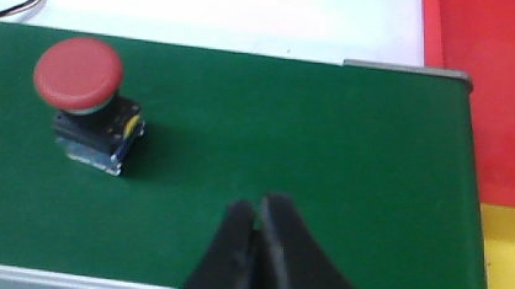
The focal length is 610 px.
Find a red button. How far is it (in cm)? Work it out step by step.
Location: (78, 75)
Edges: (33, 74), (122, 74)
Size in pixels = 122 - 33 = 89 px
Actual size ≈ 3.8 cm
Depth = focal length * actual size / size in pixels = 610 * 3.8 / 89 = 26.0 cm
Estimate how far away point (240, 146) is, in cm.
33.5
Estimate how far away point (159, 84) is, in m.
0.355
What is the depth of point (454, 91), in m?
0.363
